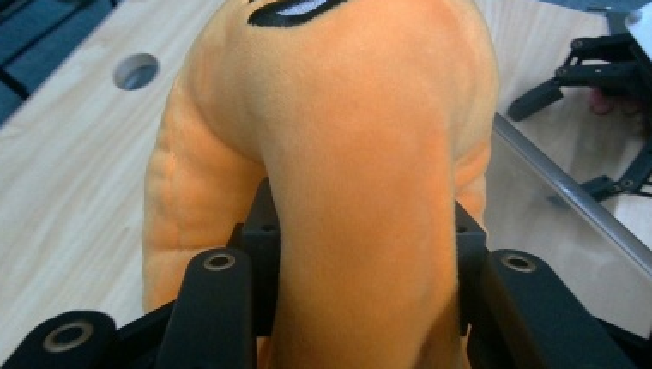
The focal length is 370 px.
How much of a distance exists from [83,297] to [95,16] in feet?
4.84

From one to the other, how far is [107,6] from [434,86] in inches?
67.42

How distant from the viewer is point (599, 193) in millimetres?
265

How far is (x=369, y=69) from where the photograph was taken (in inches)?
2.67

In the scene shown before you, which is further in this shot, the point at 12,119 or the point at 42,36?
the point at 42,36

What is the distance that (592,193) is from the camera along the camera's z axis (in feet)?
0.87

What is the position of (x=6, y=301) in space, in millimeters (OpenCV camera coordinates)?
(-259, 95, 288)

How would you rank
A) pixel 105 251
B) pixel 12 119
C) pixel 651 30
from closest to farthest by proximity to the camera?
pixel 651 30 → pixel 105 251 → pixel 12 119

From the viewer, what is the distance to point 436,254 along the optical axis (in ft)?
0.23

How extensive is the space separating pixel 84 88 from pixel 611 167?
0.49 m

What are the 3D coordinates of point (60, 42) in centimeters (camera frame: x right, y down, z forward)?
(-97.6, -52.4, 133.3)

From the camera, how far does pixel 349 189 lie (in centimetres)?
6.7

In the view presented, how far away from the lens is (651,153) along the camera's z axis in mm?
252

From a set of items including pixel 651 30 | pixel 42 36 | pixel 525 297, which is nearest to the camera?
pixel 525 297

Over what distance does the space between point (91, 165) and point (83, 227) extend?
0.06 m

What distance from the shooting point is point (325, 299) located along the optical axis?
69mm

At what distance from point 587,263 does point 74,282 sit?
0.40 metres

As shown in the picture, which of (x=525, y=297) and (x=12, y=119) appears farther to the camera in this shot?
(x=12, y=119)

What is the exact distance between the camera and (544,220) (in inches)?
11.46

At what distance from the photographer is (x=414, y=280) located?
6.9 cm

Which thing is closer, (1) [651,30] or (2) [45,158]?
(1) [651,30]

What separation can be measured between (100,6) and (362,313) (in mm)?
1742

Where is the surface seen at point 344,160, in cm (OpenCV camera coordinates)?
(0.3, -0.4, 6.7)
